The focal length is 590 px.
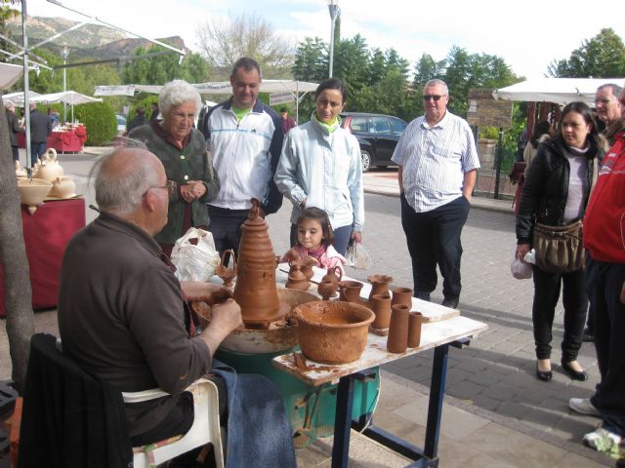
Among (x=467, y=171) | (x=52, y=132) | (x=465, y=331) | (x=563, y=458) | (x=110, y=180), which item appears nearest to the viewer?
(x=110, y=180)

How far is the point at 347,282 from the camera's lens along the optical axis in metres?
2.69

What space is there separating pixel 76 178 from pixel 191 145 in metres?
10.8

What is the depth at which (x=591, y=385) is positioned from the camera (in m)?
3.79

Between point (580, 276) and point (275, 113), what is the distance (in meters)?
2.27

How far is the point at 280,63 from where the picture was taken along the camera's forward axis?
36062mm

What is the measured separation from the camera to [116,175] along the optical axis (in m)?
1.88

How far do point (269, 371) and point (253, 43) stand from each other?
35487 millimetres

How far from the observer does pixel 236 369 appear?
255cm

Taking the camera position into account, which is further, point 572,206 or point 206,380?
point 572,206

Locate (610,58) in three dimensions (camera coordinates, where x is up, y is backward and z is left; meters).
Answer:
(7.28, -24.44, -12.32)

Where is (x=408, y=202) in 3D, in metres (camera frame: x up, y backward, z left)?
(0.24, -4.54, -0.74)

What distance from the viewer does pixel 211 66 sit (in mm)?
41688

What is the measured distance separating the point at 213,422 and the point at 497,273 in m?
5.22

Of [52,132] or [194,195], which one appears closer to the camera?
[194,195]

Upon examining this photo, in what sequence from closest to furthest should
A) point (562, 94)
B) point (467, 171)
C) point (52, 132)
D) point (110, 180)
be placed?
point (110, 180) → point (467, 171) → point (562, 94) → point (52, 132)

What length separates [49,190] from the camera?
462cm

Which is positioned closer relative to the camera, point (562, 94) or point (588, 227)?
point (588, 227)

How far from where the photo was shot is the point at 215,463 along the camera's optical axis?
2199 mm

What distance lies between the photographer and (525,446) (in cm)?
308

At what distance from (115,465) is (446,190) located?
3.20m

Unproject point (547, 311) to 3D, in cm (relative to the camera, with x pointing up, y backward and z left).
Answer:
(-50, -382, -152)

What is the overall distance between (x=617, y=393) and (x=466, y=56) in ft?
109
